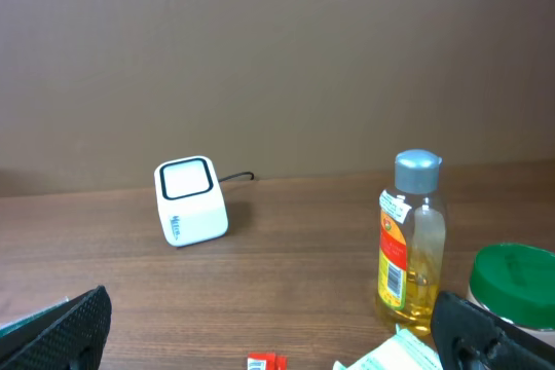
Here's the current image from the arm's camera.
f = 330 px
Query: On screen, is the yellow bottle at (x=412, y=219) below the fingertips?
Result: no
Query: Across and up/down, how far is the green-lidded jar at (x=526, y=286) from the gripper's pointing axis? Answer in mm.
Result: right by 165 mm; down by 78 mm
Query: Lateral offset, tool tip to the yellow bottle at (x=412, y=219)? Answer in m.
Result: right by 0.110 m
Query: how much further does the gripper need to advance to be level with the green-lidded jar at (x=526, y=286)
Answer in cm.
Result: 9.7 cm
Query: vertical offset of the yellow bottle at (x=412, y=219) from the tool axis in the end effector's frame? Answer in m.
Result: down by 0.062 m
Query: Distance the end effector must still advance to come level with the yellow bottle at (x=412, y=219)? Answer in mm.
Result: 154 mm
